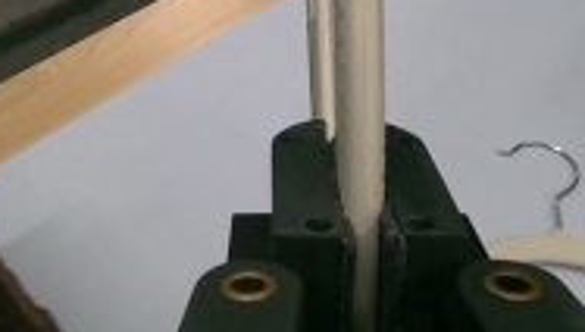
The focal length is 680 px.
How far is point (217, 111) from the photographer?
48.8 cm

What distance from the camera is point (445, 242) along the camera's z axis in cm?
7.9

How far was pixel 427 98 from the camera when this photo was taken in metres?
0.502

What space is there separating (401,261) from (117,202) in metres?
0.375

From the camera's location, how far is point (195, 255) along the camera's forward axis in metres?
0.408

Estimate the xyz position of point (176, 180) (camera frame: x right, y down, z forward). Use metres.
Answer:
(-0.077, 0.009, 0.445)

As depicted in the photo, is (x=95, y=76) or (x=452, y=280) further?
(x=95, y=76)

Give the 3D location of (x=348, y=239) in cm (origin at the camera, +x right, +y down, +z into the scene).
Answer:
(0.7, 0.9, 8.3)

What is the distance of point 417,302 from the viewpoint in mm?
81

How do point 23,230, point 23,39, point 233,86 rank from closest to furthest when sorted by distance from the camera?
point 23,230 → point 233,86 → point 23,39

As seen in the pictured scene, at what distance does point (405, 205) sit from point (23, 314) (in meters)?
0.213

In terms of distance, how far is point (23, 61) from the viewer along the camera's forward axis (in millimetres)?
1414

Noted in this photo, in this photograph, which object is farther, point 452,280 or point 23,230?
point 23,230

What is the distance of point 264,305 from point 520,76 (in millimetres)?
490

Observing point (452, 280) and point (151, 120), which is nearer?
point (452, 280)

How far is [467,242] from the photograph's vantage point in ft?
0.262

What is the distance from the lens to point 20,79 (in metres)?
0.530

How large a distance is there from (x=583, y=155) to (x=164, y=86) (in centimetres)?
30.1

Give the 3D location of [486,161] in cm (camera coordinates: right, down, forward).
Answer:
(13.1, -0.4, 46.4)

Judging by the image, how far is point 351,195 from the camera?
0.086 m

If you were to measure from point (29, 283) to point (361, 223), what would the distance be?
1.156 feet

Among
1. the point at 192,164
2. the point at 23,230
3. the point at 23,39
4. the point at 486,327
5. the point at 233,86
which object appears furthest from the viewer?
the point at 23,39
